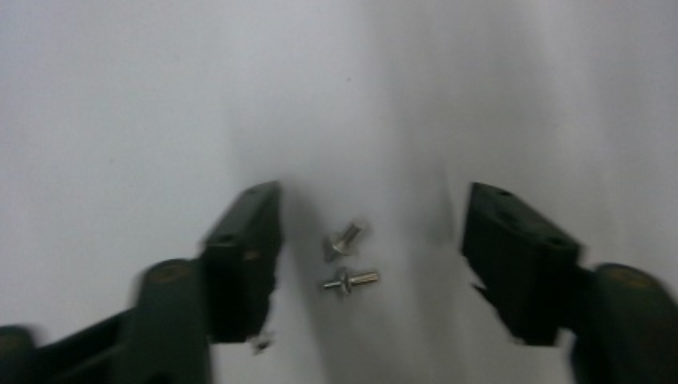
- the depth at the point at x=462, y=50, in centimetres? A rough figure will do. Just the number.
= 11
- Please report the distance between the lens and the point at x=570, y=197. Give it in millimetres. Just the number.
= 116
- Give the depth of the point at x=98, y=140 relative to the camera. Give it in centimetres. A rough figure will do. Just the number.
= 11
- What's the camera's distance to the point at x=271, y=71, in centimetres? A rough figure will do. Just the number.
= 11
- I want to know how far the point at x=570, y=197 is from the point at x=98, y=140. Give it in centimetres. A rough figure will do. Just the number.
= 16
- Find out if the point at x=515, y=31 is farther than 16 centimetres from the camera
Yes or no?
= No
